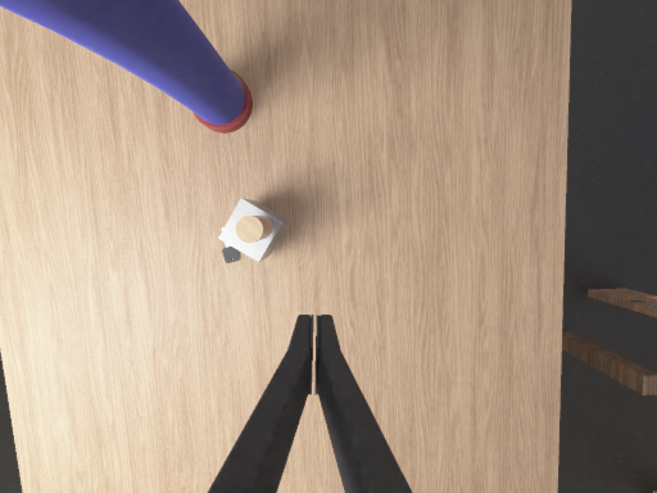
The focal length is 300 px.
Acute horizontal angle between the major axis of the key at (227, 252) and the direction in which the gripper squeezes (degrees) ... 74 degrees
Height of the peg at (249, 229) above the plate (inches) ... 2.3 inches
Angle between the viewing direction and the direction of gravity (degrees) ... 6 degrees
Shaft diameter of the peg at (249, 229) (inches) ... 1.3 inches
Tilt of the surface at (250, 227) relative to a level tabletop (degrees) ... 0 degrees
